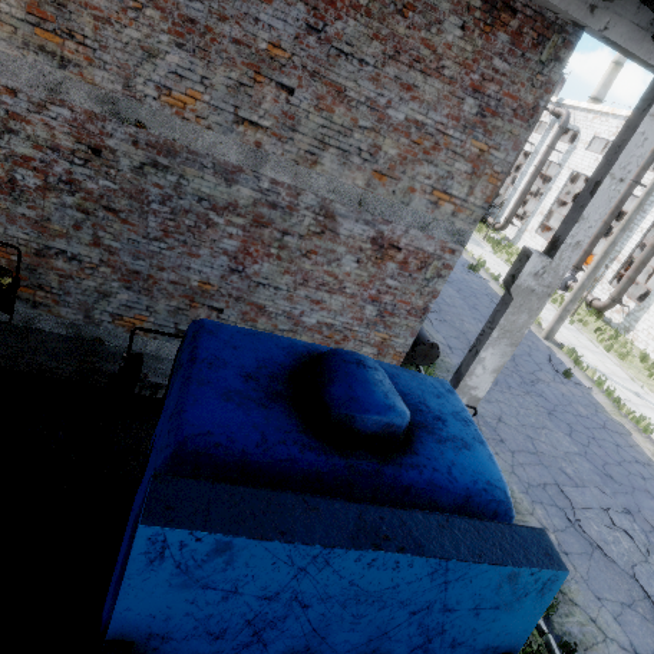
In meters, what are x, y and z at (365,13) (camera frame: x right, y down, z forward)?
(0.48, -3.93, 5.64)

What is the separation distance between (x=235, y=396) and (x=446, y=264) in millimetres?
5270

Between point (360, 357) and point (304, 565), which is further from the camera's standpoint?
point (360, 357)

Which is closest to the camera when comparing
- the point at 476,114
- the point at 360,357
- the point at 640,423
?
the point at 360,357

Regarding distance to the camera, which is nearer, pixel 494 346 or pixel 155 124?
pixel 155 124

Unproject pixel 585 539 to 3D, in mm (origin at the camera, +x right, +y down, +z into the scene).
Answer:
(5378, 4405, 9418)

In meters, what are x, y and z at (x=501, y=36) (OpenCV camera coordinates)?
(2.33, -3.88, 5.92)

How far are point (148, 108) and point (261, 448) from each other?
16.3 feet

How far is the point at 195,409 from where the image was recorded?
10.4 ft

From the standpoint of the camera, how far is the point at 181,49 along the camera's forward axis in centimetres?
564

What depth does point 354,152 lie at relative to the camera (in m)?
6.51

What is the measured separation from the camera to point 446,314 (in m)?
17.5

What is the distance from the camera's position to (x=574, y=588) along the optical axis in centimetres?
818

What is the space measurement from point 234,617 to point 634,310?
95.3ft

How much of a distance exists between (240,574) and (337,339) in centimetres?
576

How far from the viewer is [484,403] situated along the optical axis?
41.6ft

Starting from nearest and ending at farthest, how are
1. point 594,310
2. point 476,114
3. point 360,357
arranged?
1. point 360,357
2. point 476,114
3. point 594,310

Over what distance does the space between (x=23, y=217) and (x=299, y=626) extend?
6379mm

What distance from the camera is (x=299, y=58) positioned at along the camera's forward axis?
5818mm

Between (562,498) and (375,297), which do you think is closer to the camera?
(375,297)

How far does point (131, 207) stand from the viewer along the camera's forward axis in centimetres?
658

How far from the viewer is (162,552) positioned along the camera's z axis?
242 centimetres

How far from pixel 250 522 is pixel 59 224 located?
19.1 feet
